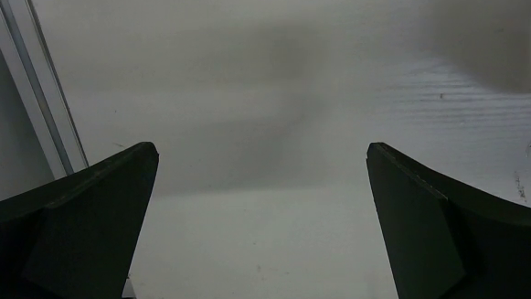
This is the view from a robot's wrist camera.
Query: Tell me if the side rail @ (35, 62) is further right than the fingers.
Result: no
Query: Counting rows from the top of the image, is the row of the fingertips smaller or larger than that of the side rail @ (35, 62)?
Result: larger
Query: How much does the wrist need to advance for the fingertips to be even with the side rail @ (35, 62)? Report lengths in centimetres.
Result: 5.6 centimetres
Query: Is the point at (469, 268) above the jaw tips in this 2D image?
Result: no
